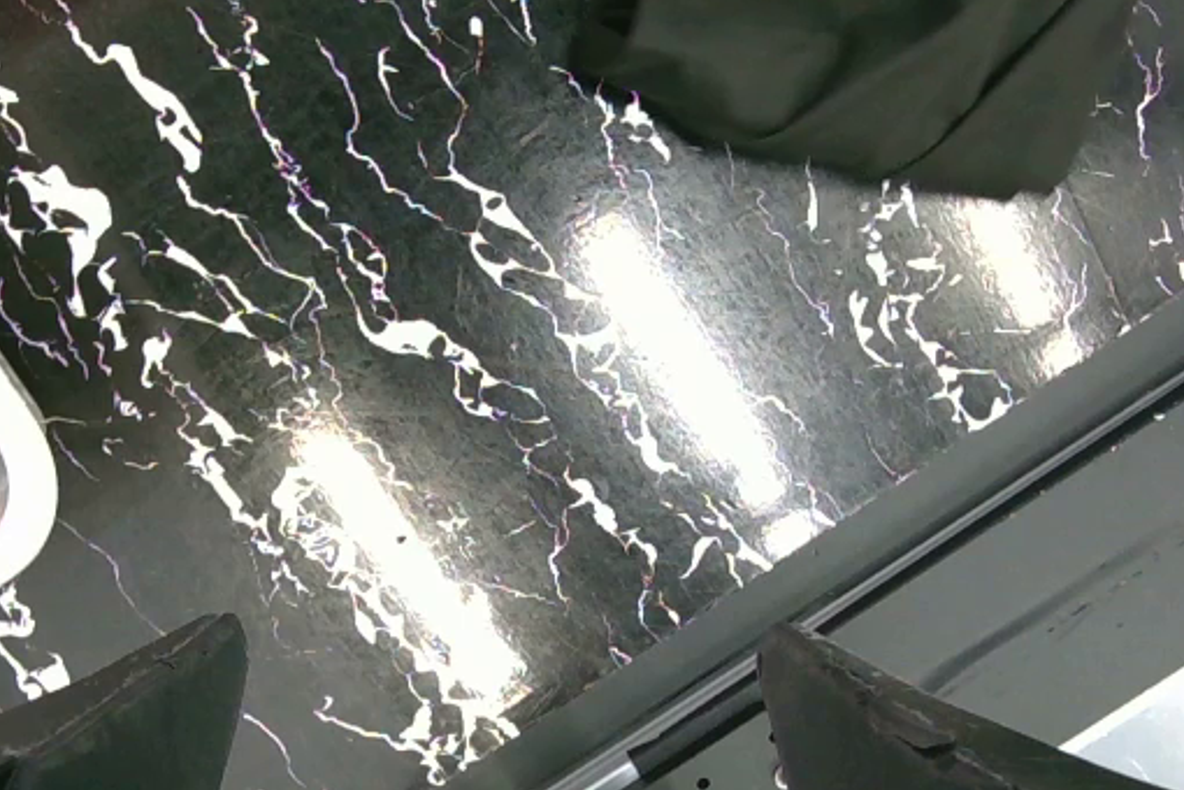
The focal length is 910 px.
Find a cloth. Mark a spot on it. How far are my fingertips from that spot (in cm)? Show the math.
Where the fingertips would meet: at (502, 644), depth: about 14.9 cm
Cloth: at (941, 75), depth: about 35.8 cm
Ahead = object depth - fingertip depth = 35.8 - 14.9 = 20.9 cm
Right of the fingertips: about 17.3 cm
Down from the fingertips: about -20.0 cm
Total distance = sqrt(ahead^2 + right^2 + down^2) = sqrt(20.9^2 + 17.3^2 + (-20.0)^2) = 33.7 cm
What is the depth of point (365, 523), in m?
0.391
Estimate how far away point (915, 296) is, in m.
0.389
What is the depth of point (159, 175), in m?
0.353
